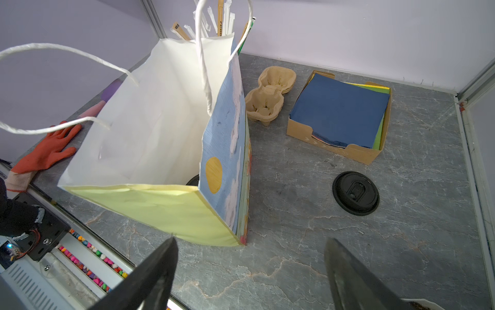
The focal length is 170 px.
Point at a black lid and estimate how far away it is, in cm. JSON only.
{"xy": [354, 190], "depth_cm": 36.2}
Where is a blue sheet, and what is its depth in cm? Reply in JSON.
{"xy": [341, 109], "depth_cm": 44.4}
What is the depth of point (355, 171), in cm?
40.1
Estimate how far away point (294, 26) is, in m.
0.60
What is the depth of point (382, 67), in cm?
56.6
